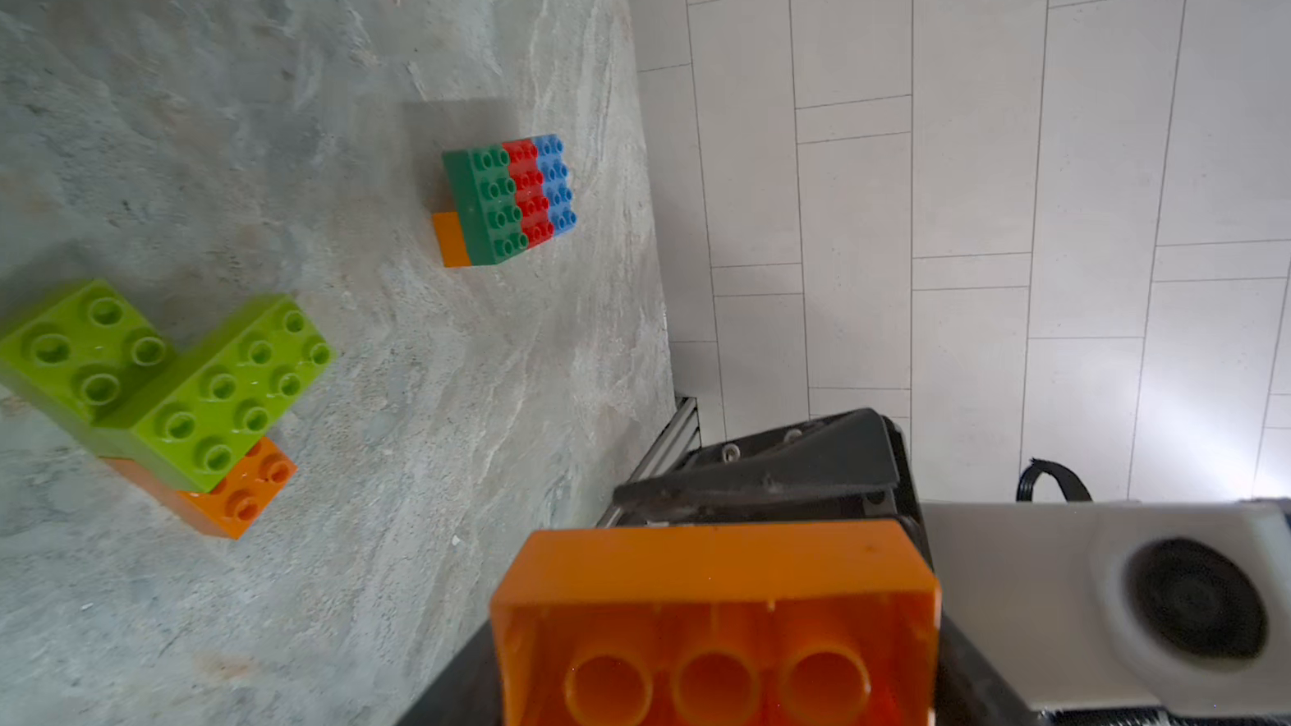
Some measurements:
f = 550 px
The real width of the block is roughly 0.03 metres.
The vector from the block at pixel x=503, y=205 to the orange brick at pixel x=714, y=645 has a length of 0.31 metres.
The orange brick is at a depth of 0.07 metres.
